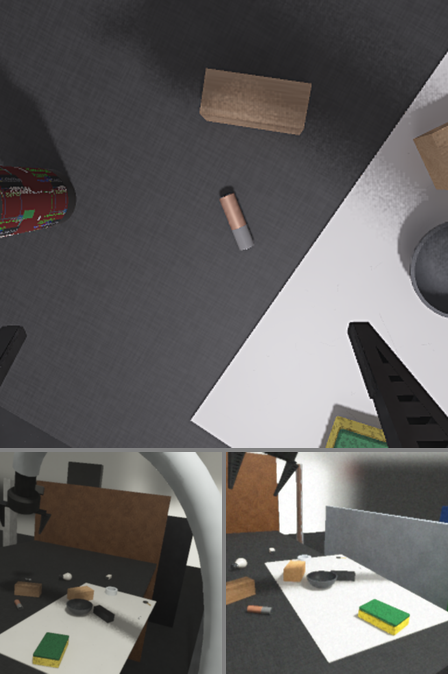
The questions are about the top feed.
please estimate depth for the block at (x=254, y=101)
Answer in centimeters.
~29.7 cm
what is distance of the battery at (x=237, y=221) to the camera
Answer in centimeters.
~33.2 cm
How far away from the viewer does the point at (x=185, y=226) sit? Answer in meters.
~0.352 m
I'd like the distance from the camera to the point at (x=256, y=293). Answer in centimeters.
~35.2 cm
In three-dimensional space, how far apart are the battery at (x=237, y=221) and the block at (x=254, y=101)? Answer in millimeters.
~100 mm
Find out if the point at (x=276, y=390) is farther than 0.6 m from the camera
no
